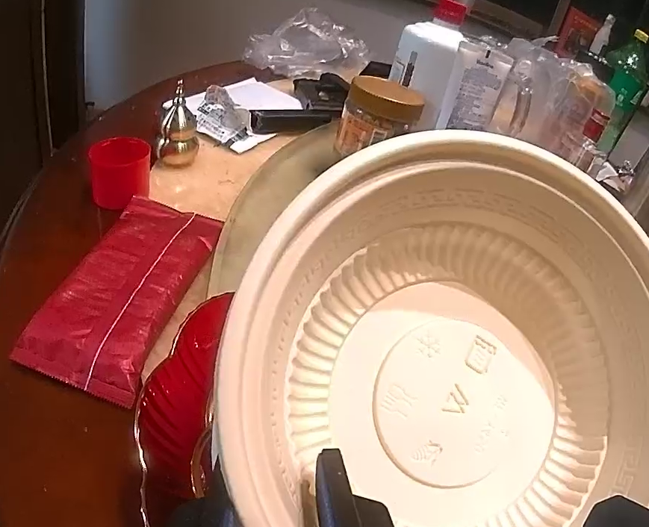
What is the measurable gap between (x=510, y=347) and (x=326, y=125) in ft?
1.43

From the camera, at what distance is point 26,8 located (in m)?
0.95

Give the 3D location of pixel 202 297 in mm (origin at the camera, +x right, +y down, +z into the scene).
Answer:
(-81, 22, 298)

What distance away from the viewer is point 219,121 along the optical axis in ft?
1.55

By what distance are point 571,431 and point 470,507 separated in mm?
47

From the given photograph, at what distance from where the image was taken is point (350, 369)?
13.8 cm

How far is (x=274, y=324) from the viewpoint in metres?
0.10

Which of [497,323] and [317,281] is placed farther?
[497,323]

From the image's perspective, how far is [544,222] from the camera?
0.450ft

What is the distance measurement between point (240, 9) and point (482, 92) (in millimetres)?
1366

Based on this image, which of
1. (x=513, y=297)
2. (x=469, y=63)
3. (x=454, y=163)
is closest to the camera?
(x=454, y=163)

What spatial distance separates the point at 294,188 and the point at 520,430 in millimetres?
325

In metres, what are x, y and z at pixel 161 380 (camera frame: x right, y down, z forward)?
(-0.062, 0.043, 0.162)

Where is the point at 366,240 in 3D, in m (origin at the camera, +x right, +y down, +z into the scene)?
(0.012, -0.007, 0.135)

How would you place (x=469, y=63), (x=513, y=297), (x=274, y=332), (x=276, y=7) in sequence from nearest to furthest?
(x=274, y=332), (x=513, y=297), (x=469, y=63), (x=276, y=7)

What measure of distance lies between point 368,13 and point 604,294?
1.54 metres

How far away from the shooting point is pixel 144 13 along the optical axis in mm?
1427

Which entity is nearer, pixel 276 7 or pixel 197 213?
pixel 197 213

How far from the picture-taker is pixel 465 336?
0.15 meters

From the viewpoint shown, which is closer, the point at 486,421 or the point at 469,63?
the point at 486,421

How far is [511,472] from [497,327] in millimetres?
50

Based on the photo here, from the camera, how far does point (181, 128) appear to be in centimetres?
40.1

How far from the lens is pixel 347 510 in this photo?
8.3 cm
